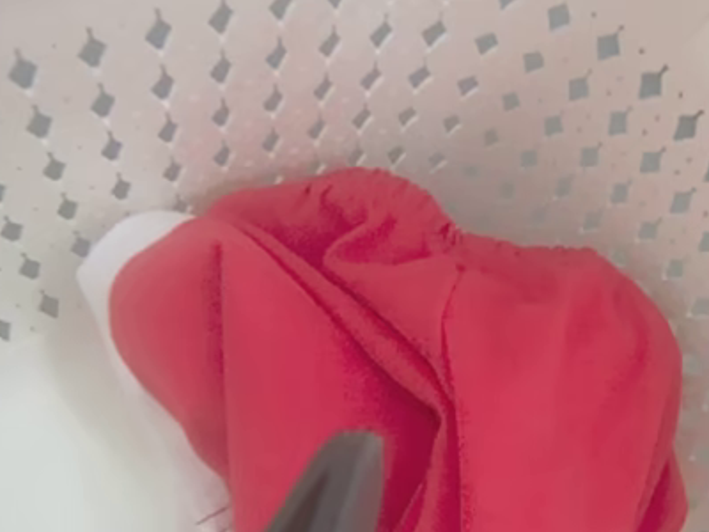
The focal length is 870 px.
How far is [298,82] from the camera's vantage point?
0.769ft

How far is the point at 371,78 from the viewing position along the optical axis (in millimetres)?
228

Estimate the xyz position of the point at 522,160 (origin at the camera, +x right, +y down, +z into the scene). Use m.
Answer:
(0.043, -0.027, 0.219)

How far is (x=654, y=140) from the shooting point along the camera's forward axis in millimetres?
186

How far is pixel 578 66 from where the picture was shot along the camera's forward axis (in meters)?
0.19

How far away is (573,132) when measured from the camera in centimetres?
20.3

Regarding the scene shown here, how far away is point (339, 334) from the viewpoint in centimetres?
18.1

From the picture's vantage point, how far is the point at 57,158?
0.24 meters

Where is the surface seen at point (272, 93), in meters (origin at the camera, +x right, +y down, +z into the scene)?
(-0.018, -0.043, 0.238)

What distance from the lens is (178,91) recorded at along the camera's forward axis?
0.23 metres

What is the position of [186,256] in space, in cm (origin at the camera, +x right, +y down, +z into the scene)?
(-3.3, -0.1, 19.6)

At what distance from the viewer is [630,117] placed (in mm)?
188
